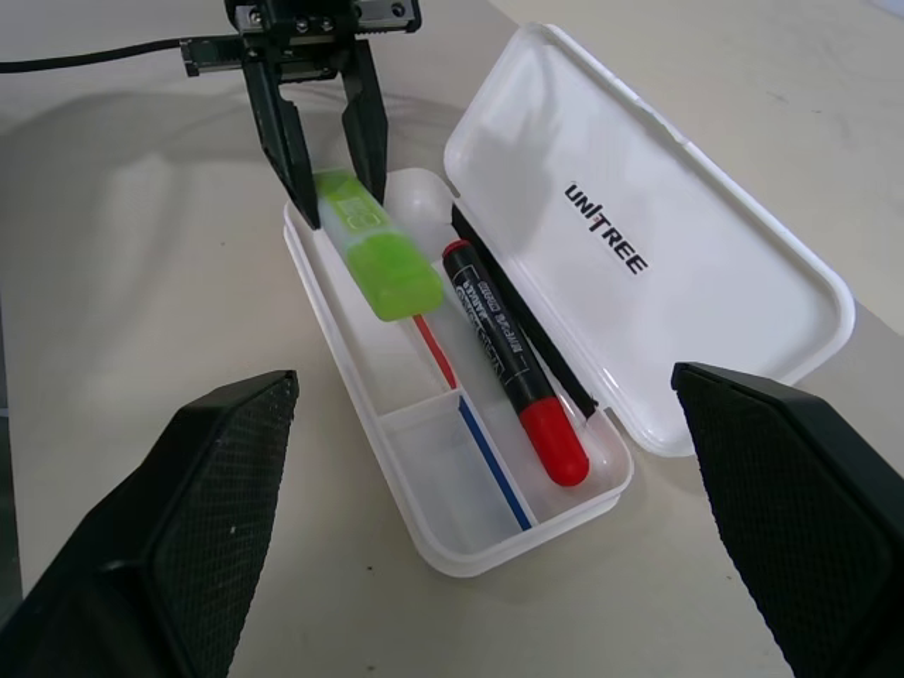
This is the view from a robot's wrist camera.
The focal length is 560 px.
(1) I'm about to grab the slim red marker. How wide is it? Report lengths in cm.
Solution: 1.7 centimeters.
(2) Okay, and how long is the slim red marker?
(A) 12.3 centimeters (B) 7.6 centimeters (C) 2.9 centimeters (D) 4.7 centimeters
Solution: A
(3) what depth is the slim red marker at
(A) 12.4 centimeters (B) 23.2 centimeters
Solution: B
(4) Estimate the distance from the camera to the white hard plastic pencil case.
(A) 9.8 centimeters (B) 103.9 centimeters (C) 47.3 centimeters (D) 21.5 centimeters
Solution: D
